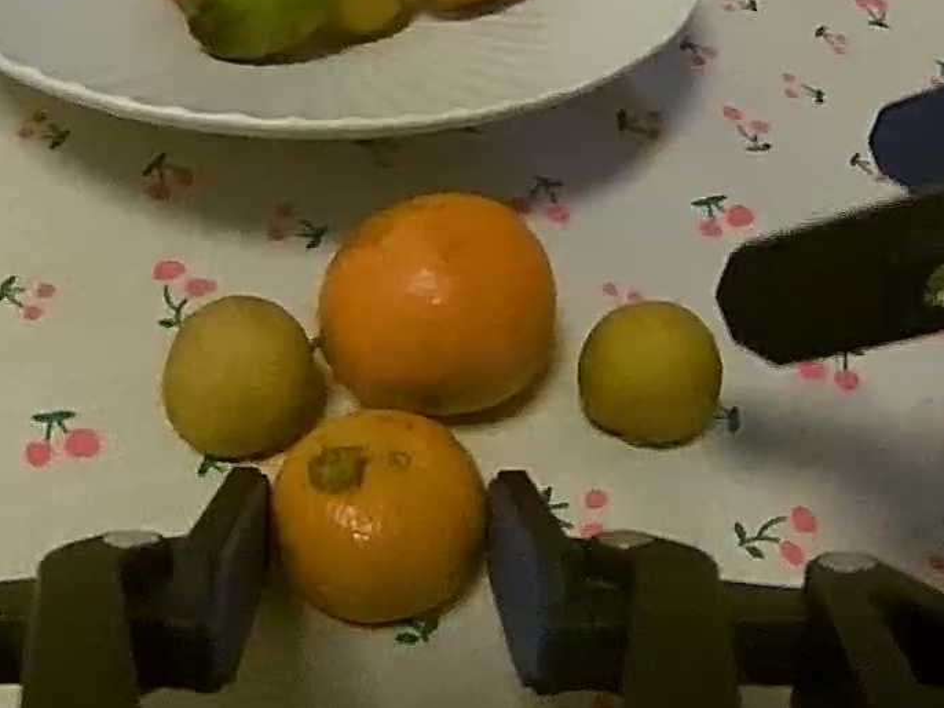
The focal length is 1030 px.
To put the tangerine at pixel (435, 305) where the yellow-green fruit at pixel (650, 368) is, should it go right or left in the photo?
right
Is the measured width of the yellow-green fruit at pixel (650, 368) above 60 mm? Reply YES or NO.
NO
